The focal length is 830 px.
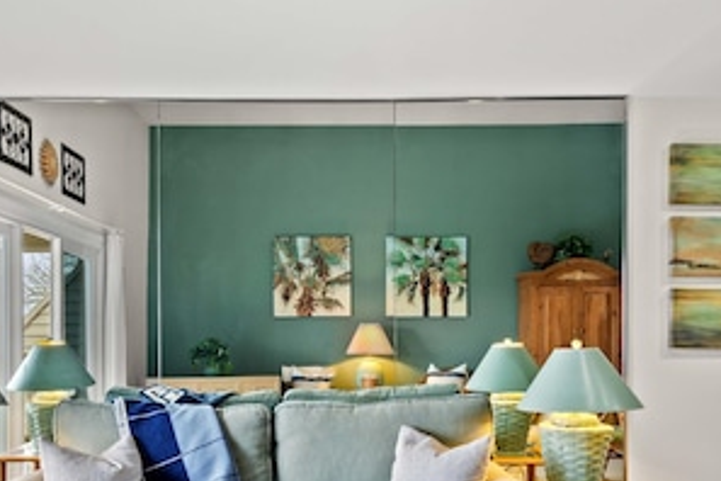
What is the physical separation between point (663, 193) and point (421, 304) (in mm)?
1327

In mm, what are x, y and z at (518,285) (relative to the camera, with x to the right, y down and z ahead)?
(757, 228, 4084)

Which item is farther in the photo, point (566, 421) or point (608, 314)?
point (608, 314)

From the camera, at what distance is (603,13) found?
12.6 feet

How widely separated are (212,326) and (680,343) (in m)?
2.31

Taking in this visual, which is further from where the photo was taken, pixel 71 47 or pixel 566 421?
pixel 71 47

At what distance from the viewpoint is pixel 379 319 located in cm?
404

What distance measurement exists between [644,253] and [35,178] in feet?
10.3

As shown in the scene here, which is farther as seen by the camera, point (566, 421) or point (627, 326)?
point (627, 326)

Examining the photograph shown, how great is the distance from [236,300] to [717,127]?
98.8 inches

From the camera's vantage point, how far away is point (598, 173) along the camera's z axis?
424 cm

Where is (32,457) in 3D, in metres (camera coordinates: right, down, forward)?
(-1.54, 1.02, 3.74)

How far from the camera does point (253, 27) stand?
3882 millimetres

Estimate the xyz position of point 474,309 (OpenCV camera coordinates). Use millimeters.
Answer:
(547, 344, 4065)

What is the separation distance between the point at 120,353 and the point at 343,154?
4.85ft

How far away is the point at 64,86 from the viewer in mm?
4139

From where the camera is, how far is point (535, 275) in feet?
13.5

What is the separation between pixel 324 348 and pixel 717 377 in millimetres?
1956

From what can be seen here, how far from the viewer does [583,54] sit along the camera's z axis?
405 cm

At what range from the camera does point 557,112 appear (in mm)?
4255

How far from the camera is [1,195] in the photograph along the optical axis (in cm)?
434
